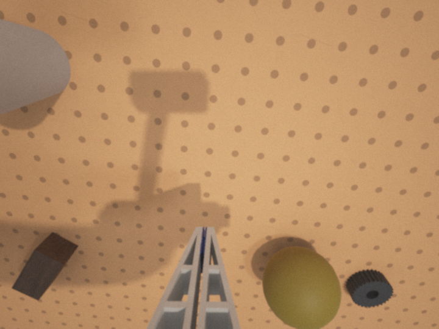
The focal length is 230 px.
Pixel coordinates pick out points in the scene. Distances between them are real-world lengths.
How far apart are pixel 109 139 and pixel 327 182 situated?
19.0 cm

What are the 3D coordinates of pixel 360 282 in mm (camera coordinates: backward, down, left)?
(-239, 120, -143)

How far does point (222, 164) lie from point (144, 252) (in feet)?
0.434

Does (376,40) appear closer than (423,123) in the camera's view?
Yes

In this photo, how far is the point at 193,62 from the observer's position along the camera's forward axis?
0.169 m

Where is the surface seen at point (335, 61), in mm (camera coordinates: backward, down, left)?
(-166, -73, -82)

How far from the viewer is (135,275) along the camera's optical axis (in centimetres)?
26.2

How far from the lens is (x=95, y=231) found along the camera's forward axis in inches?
9.39

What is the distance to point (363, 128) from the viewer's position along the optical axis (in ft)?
0.606

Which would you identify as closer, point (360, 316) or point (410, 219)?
point (410, 219)

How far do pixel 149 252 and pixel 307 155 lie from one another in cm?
18.6

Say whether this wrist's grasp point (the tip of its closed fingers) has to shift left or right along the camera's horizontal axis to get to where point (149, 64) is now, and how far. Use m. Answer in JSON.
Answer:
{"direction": "left", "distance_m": 0.043}

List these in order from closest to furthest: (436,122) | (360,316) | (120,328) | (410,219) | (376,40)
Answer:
(376,40) → (436,122) → (410,219) → (360,316) → (120,328)

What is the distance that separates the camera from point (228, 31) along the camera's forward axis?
16.1 cm

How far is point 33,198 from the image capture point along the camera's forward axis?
224 millimetres

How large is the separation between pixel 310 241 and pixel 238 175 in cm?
10.3

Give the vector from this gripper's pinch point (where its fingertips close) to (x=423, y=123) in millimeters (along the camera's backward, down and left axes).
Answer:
(-45, -73, -166)

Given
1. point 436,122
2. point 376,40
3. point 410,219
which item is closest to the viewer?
point 376,40

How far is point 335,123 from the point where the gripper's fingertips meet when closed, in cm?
13.3

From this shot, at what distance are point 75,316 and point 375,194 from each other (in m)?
0.372

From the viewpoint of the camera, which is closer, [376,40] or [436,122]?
[376,40]

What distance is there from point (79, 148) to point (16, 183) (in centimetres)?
7.8

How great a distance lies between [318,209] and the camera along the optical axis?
0.218 meters

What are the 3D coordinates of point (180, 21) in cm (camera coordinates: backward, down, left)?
(-15.9, -9.7, 2.7)

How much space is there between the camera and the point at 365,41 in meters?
0.160

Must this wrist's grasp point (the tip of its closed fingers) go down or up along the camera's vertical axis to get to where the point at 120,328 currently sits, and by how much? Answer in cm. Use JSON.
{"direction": "down", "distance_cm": 17.1}

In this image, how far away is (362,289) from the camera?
0.238 metres
